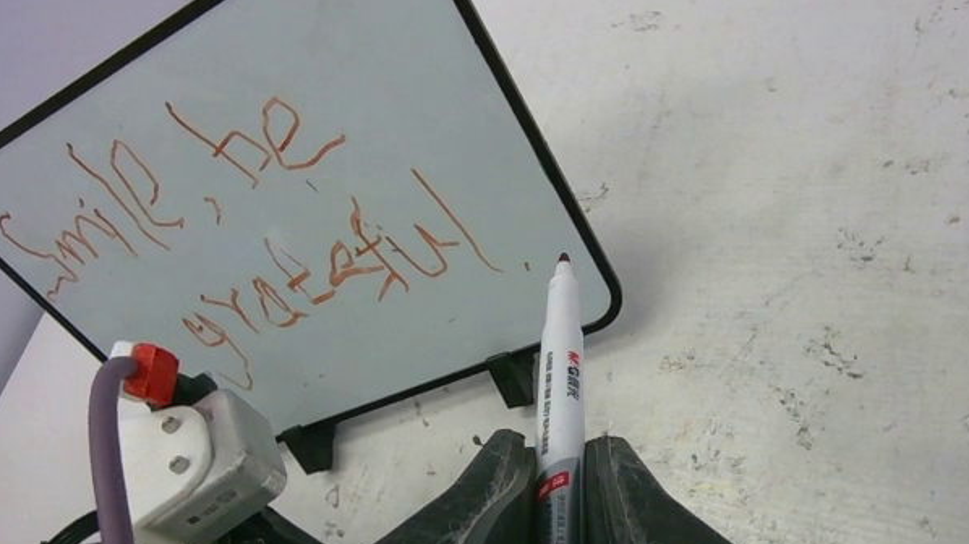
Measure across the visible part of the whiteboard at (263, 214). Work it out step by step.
Actual size ~ 21.1 cm
Endpoints: (161, 24), (367, 408)
Size in pixels = sqrt((367 - 161)**2 + (408 - 24)**2) = 436 px
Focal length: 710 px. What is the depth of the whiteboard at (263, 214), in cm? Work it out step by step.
Distance from the camera = focal length * actual size / size in pixels = 710 * 21.1 / 436 = 34.4 cm
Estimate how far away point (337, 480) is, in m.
0.429
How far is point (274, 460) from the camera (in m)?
0.251
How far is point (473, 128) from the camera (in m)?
0.302
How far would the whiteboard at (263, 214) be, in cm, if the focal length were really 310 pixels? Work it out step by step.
Distance from the camera = focal length * actual size / size in pixels = 310 * 21.1 / 436 = 15.0 cm
